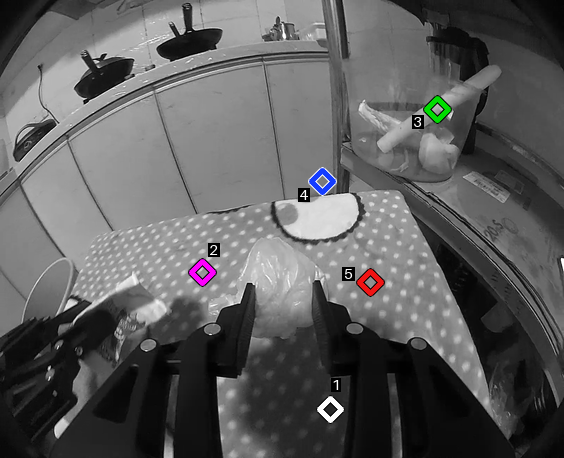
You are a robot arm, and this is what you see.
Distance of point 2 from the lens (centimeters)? 22.9
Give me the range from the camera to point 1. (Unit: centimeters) 11.8
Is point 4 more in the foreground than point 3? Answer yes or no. No
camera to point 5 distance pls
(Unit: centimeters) 19.6
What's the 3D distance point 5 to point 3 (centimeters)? 26.7
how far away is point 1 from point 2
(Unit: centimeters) 18.8
